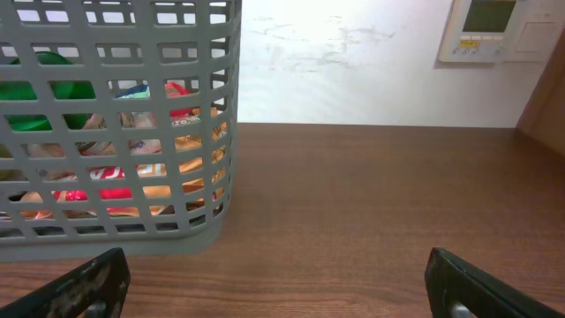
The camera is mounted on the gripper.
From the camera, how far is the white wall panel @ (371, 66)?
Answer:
about 57.4cm
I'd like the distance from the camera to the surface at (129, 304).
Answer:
about 25.8cm
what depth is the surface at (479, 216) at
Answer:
about 37.5cm
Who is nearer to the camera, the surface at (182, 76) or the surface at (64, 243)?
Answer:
the surface at (182, 76)
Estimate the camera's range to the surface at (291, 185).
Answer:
about 42.6cm
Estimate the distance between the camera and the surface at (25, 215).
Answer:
about 25.3cm
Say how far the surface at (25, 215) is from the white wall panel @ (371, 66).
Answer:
about 57.1cm
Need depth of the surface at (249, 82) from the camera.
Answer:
about 58.6cm
